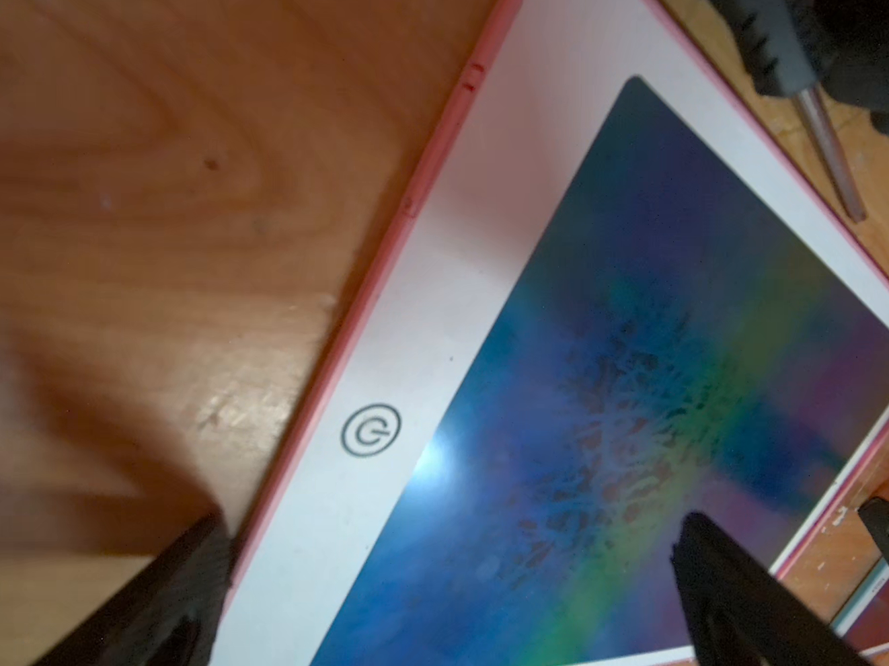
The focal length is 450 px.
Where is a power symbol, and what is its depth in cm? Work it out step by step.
Pixel: (372, 429)
Edges: (340, 445), (400, 415)
Span in the image = √((400 − 340)² + (445 − 415)²) = 67 px
Physical span ≈ 1.4 cm
Depth = focal length × physical span ÷ span in the image = 450 × 1.4 ÷ 67 = 9.4 cm
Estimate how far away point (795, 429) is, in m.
0.189
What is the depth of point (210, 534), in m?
0.091
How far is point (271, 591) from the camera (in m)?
0.101
